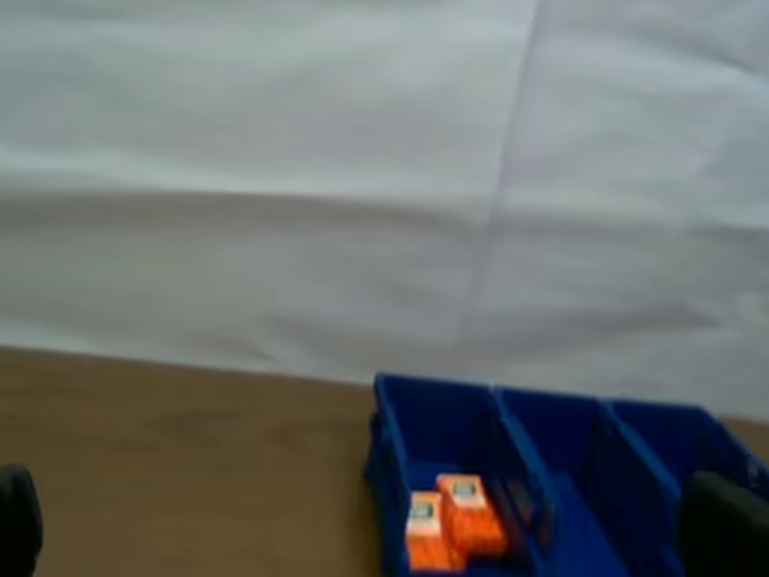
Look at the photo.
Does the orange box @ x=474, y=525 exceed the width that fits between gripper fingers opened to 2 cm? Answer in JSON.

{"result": true}

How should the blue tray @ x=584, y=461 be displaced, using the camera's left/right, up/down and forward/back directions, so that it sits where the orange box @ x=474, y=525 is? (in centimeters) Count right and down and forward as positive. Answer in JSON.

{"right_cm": -11.3, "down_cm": 1.2, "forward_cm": -10.5}

